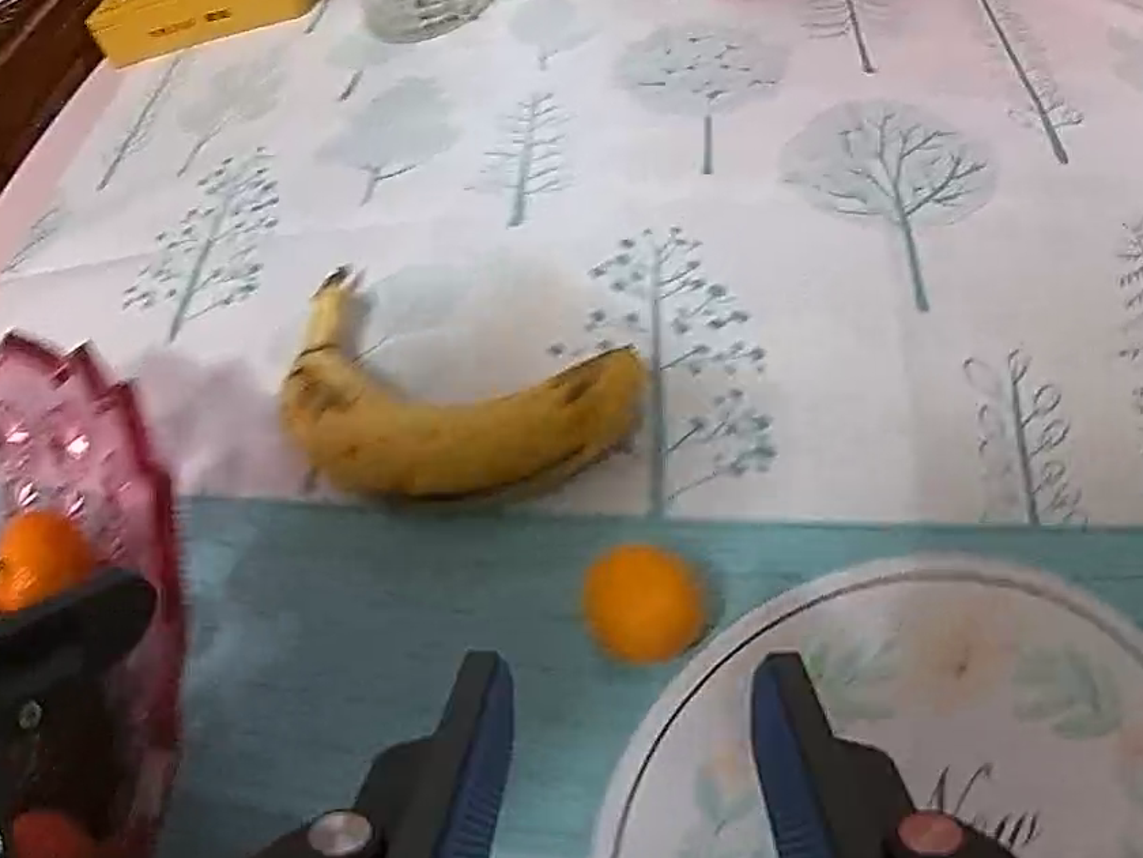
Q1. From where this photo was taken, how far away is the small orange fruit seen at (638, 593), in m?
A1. around 0.232 meters

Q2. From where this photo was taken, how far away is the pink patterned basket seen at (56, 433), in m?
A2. around 0.266 meters

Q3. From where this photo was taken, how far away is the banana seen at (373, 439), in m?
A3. around 0.264 meters

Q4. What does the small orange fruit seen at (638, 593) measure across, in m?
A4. around 0.035 meters

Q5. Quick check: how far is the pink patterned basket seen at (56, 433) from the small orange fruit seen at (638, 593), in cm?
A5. around 23.1 centimeters

